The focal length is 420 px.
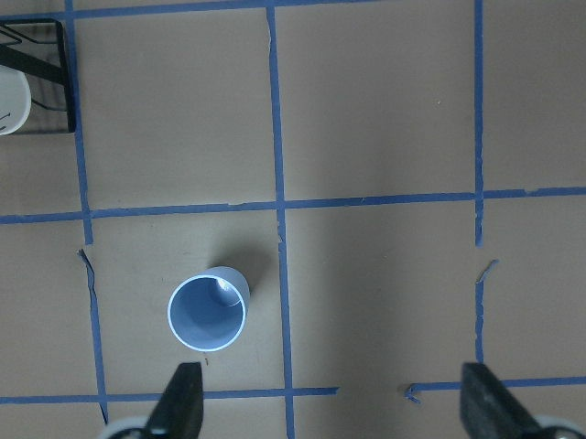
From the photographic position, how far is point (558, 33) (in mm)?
491

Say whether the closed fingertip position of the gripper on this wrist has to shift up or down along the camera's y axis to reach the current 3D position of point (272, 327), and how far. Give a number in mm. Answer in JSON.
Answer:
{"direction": "down", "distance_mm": 76}

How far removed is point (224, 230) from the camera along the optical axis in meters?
0.520

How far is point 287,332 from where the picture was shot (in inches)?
20.89

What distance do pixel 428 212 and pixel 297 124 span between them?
190 millimetres

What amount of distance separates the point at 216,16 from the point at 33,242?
35.5 cm

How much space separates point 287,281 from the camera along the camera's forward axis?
0.524 metres

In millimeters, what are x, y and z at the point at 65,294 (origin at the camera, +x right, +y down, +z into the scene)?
(-288, 92, 531)

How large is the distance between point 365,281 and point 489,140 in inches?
8.78

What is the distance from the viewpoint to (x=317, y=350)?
0.531 meters

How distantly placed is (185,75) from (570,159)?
0.469 meters

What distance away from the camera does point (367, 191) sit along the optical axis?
0.512 meters

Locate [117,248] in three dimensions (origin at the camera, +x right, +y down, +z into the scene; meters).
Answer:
(-0.220, 0.033, 0.525)

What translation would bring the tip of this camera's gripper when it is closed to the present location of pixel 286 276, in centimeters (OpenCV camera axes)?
(-2.4, 1.1, 36.4)

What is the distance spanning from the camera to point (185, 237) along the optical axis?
52.2cm

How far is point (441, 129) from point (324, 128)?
5.46 inches

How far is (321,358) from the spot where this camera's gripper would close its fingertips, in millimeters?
390

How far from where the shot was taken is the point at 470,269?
518mm

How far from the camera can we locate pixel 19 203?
0.521 meters

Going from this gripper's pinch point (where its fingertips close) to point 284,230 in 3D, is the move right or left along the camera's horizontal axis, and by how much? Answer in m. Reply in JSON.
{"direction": "left", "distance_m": 0.026}

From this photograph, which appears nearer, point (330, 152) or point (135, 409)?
point (330, 152)

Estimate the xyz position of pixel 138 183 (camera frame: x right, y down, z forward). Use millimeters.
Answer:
(-191, -46, 517)

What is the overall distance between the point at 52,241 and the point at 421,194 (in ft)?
1.496

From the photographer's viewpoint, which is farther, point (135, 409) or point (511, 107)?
point (135, 409)
